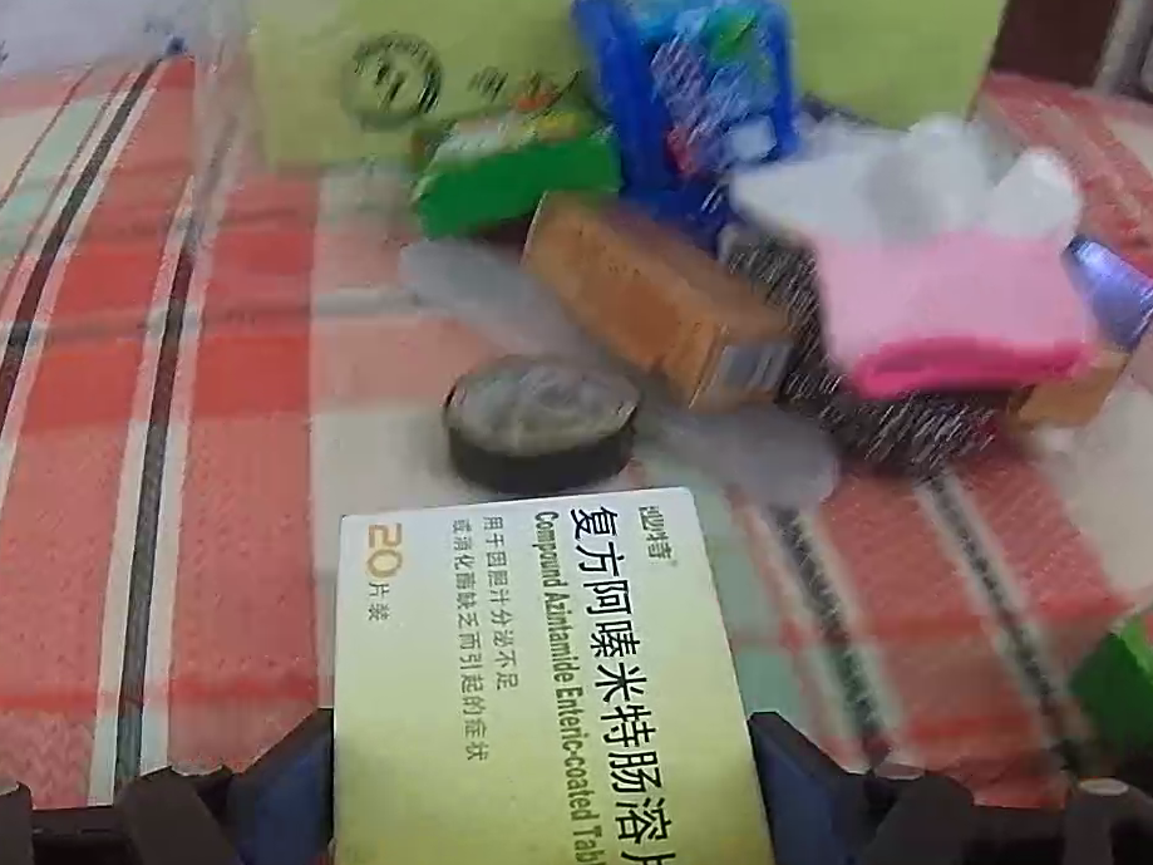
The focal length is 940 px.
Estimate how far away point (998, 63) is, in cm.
47.3
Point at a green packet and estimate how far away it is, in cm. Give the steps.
Location: (478, 170)
Edges: (413, 189), (612, 138)
Apparent span = √((612 − 413)² + (189 − 138)²) = 205 px
True span ≈ 6.0 cm
Depth = focal length × true span / apparent span = 940 × 6.0 / 205 = 27.5 cm
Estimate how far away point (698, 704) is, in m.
0.132
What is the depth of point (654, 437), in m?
0.238
